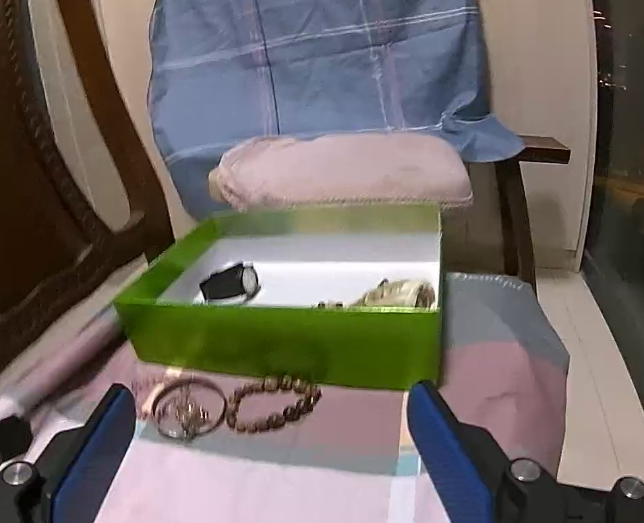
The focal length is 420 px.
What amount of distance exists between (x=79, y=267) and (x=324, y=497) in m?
0.313

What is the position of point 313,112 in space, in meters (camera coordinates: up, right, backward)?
(0.405, -0.016, -1.078)

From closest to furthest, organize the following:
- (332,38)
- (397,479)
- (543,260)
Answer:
(397,479) → (332,38) → (543,260)

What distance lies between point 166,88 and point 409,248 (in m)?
0.945

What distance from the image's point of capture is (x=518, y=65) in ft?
3.156

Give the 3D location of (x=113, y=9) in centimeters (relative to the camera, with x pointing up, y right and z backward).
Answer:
(90.7, -70.0, -112.7)

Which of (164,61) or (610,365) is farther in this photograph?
(164,61)

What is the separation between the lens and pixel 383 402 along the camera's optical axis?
0.288 metres

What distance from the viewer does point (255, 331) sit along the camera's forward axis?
0.992ft

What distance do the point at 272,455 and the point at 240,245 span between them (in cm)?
30.7

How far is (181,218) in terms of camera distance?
4.776ft

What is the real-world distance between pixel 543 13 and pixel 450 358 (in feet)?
3.520

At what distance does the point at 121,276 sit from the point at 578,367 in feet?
3.228

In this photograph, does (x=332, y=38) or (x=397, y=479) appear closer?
(x=397, y=479)

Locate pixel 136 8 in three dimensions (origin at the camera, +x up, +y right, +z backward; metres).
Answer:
(0.875, -0.598, -1.115)

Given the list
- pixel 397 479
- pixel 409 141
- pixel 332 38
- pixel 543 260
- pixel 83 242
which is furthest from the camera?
pixel 543 260

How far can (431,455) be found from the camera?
102 mm

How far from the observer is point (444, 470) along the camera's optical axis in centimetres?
9.2

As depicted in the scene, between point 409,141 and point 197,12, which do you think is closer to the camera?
point 409,141

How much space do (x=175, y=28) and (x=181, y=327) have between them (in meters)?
1.091

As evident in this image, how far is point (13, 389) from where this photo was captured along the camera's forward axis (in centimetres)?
26.6

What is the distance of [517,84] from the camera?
3.238ft

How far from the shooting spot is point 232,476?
0.243m
